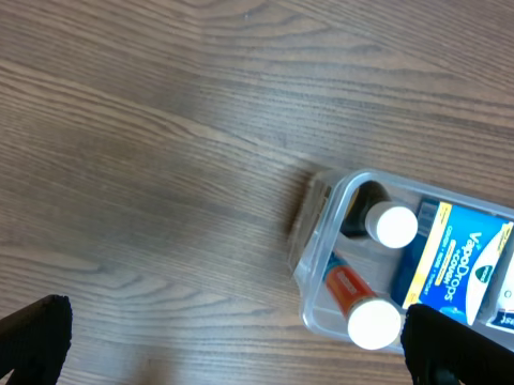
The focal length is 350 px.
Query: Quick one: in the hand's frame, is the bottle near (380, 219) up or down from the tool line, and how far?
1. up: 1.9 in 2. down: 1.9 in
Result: 2
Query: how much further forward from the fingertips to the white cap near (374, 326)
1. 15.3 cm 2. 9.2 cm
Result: 2
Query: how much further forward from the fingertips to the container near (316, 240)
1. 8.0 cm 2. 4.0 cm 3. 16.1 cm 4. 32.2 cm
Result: 3
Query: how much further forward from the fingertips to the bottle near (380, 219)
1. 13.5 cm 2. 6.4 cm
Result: 1
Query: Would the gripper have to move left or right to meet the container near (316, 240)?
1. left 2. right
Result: 2
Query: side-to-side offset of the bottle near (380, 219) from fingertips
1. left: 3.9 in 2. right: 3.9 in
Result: 2
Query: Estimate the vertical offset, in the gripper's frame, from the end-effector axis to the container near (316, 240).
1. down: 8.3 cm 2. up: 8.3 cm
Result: 1
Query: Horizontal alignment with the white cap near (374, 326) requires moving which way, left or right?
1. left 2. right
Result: 2
